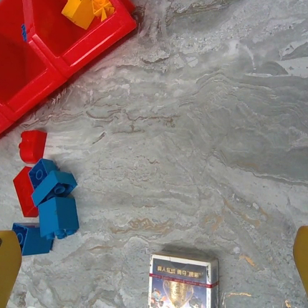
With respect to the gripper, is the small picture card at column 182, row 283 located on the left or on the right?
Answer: The small picture card at column 182, row 283? right.
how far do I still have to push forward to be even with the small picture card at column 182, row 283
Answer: The small picture card at column 182, row 283: 9.2 cm.
